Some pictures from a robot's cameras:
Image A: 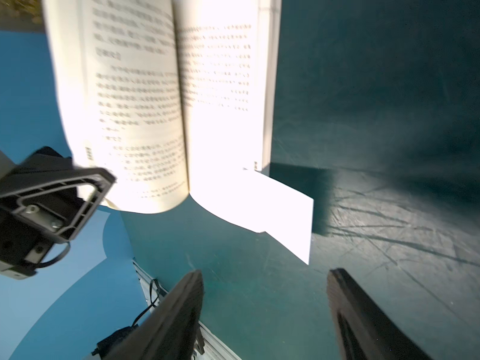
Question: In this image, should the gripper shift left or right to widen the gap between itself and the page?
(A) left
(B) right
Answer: (B) right

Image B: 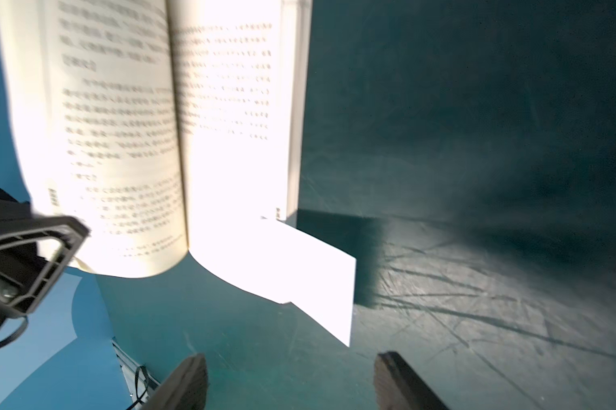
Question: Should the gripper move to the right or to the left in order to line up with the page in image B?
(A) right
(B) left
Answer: (B) left

